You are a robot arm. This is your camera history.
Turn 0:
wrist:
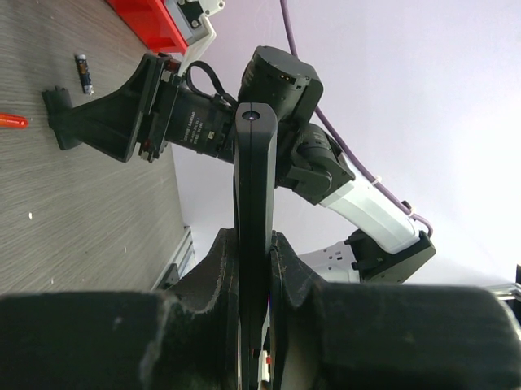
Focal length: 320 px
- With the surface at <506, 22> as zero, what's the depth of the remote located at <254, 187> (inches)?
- Approx. -26.6 inches.
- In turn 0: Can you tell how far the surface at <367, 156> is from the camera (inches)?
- Approx. 32.5 inches.
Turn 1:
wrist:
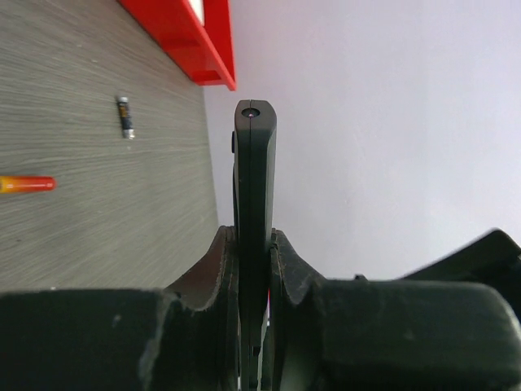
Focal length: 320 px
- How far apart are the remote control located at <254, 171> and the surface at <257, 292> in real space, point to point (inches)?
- Approx. 2.0 inches.
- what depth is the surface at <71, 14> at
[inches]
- Approx. 10.4 inches.
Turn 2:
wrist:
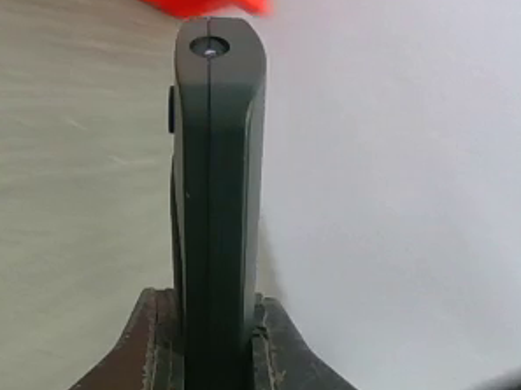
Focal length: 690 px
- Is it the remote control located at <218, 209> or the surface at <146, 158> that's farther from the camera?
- The surface at <146, 158>.
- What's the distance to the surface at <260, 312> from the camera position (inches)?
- Approx. 5.1 inches.
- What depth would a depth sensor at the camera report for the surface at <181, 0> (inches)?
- Approx. 23.0 inches.
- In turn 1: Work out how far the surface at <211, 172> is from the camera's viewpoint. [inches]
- Approx. 28.3 inches.
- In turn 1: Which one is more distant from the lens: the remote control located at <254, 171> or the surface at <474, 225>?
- The surface at <474, 225>.
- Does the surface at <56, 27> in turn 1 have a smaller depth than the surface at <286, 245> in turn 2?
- Yes.
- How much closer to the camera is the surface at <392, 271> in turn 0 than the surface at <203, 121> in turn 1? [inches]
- 8.5 inches.
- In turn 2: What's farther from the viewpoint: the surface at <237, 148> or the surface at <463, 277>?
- The surface at <463, 277>.
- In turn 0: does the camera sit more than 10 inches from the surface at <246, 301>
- No.
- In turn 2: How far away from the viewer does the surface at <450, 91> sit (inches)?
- Approx. 26.4 inches.
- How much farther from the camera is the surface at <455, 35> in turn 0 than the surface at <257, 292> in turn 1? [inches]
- 25.7 inches.
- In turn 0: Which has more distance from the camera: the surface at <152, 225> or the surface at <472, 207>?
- The surface at <472, 207>.
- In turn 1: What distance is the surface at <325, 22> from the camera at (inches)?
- Approx. 27.3 inches.
